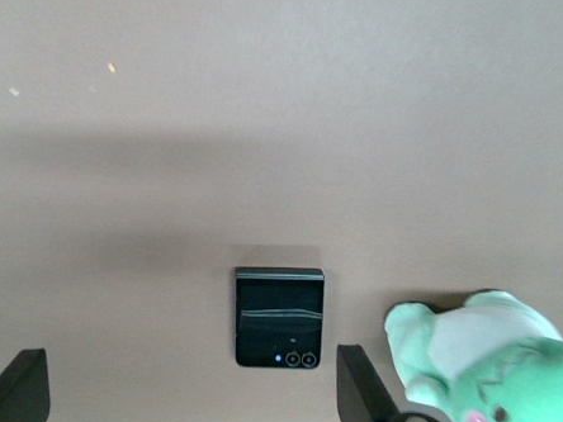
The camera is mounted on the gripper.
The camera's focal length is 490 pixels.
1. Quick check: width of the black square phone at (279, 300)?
~6.8 cm
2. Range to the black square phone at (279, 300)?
~38.7 cm
